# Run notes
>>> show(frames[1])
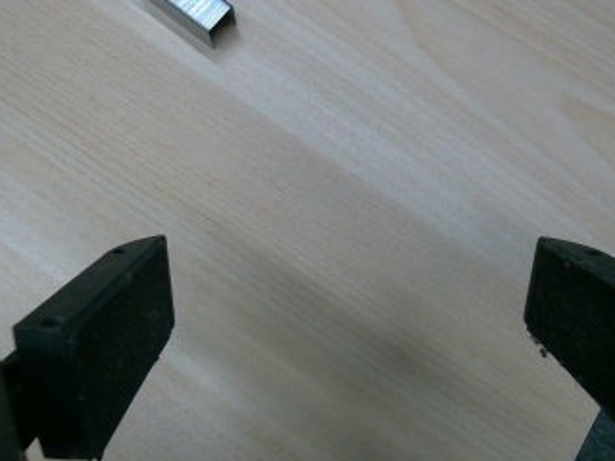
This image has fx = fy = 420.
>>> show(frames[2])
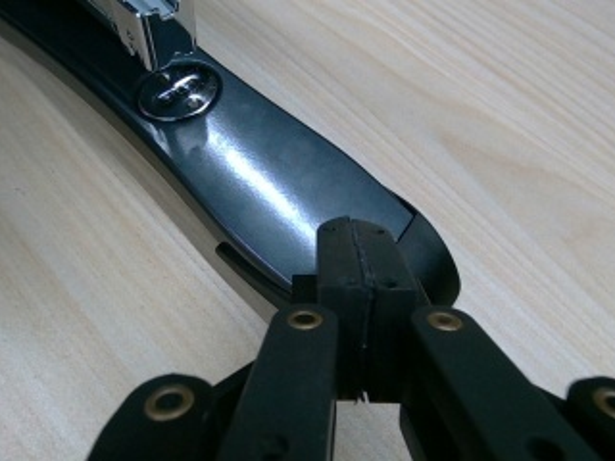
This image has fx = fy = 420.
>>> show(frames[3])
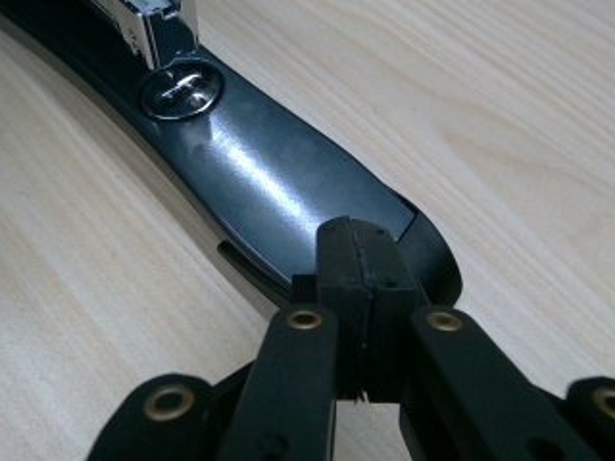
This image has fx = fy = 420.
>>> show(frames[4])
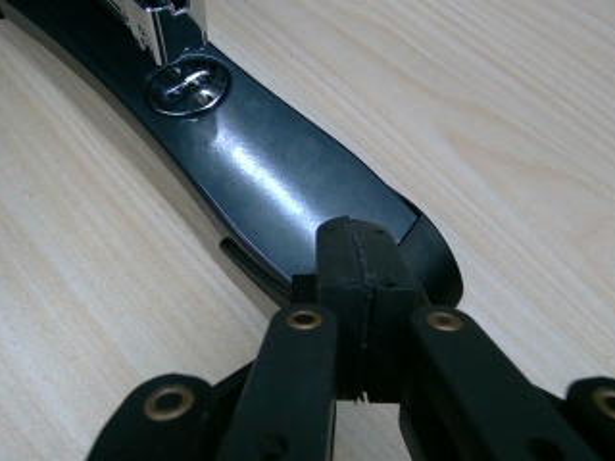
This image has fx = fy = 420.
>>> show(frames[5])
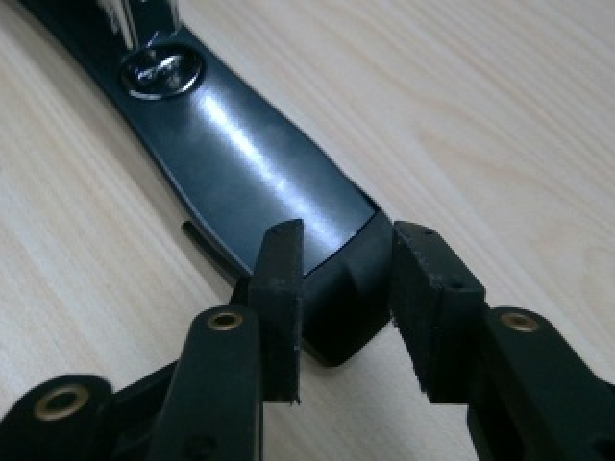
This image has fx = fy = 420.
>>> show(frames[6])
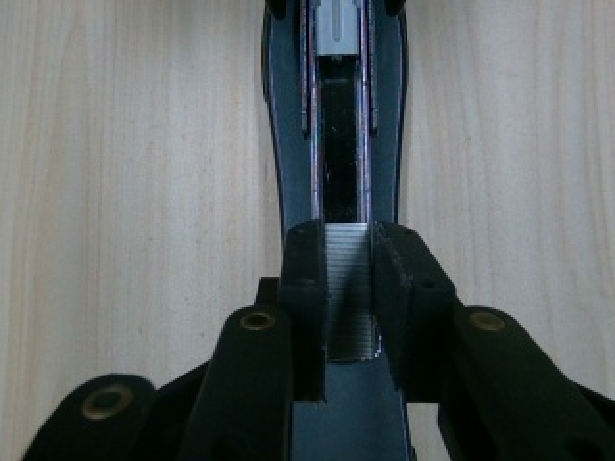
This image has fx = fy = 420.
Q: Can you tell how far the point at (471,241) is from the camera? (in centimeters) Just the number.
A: 15.6
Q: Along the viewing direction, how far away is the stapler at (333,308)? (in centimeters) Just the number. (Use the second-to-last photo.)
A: 11.6
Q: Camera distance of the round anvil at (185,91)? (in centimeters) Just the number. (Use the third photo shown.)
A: 13.5
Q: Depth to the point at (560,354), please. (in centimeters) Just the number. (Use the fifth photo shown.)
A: 6.1
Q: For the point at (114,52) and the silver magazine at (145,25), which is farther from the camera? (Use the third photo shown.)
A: point at (114,52)
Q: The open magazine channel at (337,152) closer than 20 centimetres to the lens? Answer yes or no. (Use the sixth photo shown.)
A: Yes
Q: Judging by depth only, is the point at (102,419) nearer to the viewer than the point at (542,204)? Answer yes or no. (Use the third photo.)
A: Yes
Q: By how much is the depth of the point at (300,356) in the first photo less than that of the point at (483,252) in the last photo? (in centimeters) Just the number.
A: 2.6
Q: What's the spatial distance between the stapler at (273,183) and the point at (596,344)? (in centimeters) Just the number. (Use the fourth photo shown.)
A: 11.3
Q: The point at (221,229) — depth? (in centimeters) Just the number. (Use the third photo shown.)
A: 12.1
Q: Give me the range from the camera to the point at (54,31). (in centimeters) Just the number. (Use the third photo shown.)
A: 14.5
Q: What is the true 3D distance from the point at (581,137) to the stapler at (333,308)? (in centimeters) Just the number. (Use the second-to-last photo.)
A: 13.9
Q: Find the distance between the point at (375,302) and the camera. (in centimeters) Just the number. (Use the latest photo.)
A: 9.9
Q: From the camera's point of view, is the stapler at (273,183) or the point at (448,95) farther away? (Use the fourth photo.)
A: point at (448,95)
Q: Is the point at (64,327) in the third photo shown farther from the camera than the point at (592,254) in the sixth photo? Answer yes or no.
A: No
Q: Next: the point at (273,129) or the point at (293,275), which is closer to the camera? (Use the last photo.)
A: point at (293,275)
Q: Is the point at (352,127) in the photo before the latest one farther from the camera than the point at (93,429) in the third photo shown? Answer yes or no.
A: Yes
